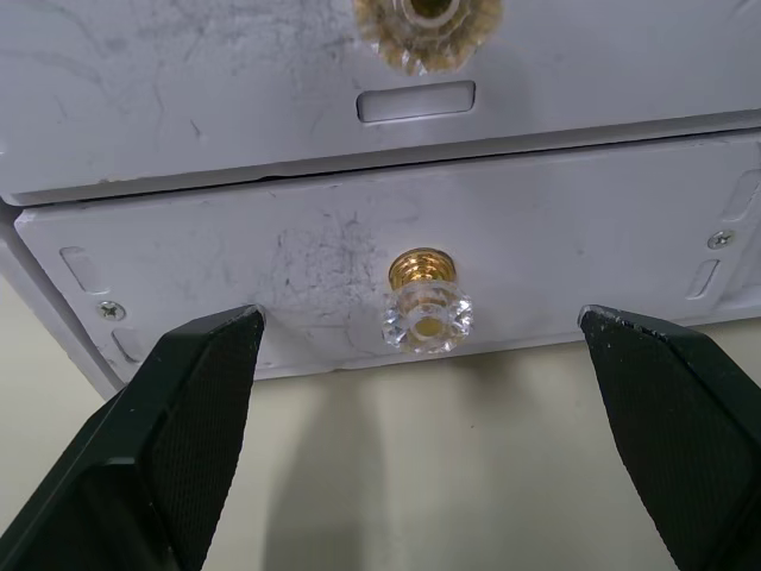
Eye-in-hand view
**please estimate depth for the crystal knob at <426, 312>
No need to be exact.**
The crystal knob at <426, 312> sits about 8 cm away.

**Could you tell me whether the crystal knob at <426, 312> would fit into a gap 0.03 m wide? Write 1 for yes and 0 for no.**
1

